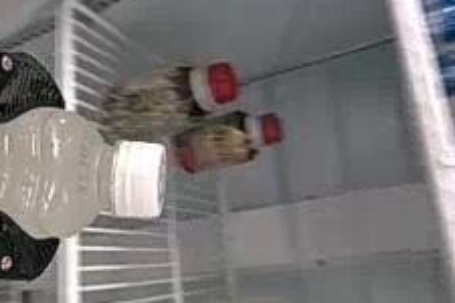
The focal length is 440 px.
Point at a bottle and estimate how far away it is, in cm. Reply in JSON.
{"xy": [223, 142], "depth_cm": 51.1}
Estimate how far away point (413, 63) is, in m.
0.258
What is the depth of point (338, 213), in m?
0.589
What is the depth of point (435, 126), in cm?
24.6
